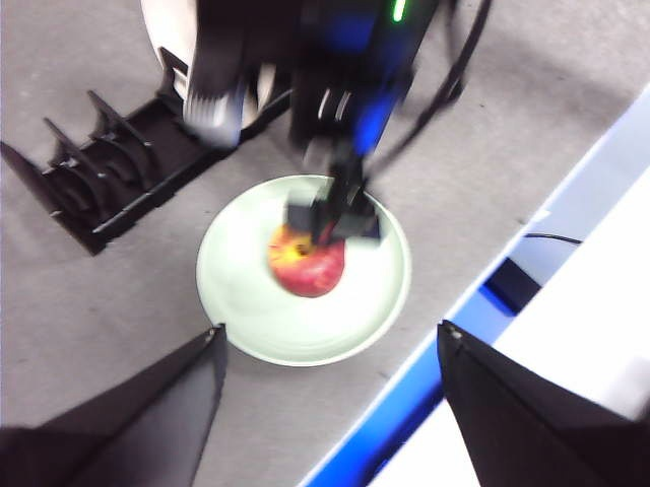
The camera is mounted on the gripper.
is the blue strip at x=406, y=390 further away than 100 centimetres from cam
Answer yes or no. Answer: no
How far is the spot at pixel x=353, y=48 away from the blue strip at x=406, y=390? Answer: 29.5 centimetres
Tell which is farther away: the spot at pixel x=120, y=416 or the spot at pixel x=353, y=48. Answer: the spot at pixel x=353, y=48
What distance is there between the spot at pixel x=492, y=113 and the spot at pixel x=120, y=416? Answer: 55.2 centimetres
From where the camera is, is the spot at pixel x=494, y=77 the more distant one compared to the spot at pixel x=36, y=291? Answer yes or no. Answer: yes
What depth does the camera see the spot at pixel x=258, y=135 at? Answer: 54.1 centimetres
